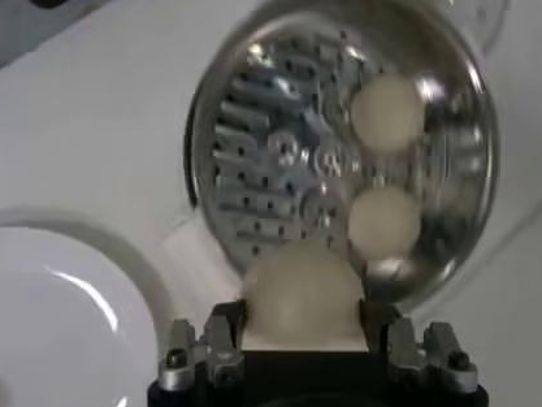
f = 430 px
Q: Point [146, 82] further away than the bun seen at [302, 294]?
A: Yep.
